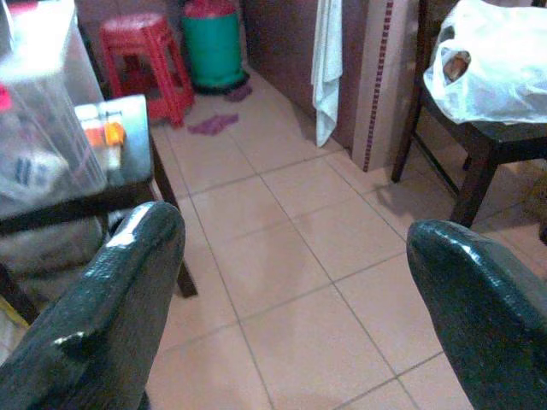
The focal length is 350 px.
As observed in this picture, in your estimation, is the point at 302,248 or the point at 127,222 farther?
the point at 302,248

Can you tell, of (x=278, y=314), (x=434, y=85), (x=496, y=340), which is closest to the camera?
(x=496, y=340)

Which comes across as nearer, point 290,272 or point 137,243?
point 137,243

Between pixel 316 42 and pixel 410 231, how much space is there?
3.857 feet

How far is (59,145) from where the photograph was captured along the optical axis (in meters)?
0.57

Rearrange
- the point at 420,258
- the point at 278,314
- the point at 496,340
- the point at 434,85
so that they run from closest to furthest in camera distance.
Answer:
the point at 496,340
the point at 420,258
the point at 434,85
the point at 278,314

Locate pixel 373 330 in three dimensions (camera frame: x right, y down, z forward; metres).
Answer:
(0.233, 0.306, 0.839)

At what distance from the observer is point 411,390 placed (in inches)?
29.38

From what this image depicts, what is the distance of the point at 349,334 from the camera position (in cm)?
83.5

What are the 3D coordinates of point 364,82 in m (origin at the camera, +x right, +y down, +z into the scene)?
(0.278, -0.380, 1.101)

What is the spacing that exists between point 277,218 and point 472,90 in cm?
63.0

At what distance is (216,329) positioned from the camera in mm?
859

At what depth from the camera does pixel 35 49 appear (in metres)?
0.54

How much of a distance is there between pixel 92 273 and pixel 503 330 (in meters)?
0.08

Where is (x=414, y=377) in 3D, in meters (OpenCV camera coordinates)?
(0.302, 0.384, 0.763)

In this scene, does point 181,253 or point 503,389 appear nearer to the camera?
point 503,389

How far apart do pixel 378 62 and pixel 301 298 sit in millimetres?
701

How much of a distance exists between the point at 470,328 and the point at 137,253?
71 millimetres

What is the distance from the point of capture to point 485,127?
72.8 cm

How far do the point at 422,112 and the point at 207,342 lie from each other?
0.99 meters

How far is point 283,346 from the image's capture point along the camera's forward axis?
824 millimetres

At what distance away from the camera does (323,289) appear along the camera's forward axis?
0.92 meters

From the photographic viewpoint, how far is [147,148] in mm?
733
